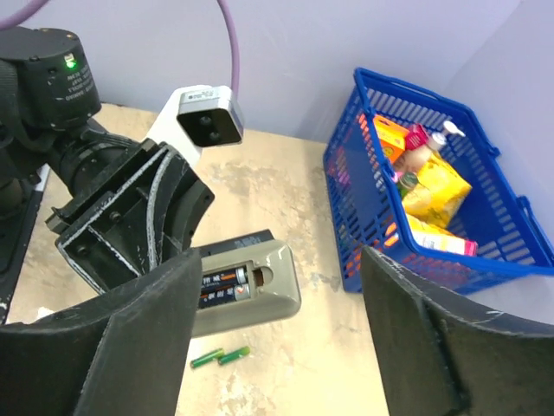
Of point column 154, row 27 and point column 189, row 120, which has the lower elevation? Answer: Point column 154, row 27 is lower.
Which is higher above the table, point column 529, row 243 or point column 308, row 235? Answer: Point column 529, row 243 is higher.
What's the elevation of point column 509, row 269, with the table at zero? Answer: Its height is 20.3 cm.
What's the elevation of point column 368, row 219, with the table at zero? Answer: It's 12.3 cm up.
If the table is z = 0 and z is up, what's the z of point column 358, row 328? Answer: Its height is 0.0 cm.
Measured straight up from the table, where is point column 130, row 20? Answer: It's 14.4 cm up.
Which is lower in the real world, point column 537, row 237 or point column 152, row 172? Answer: Point column 537, row 237 is lower.
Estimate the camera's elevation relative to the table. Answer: The camera is at 47.6 cm.
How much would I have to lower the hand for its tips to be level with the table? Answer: The tips are 35.3 cm up.
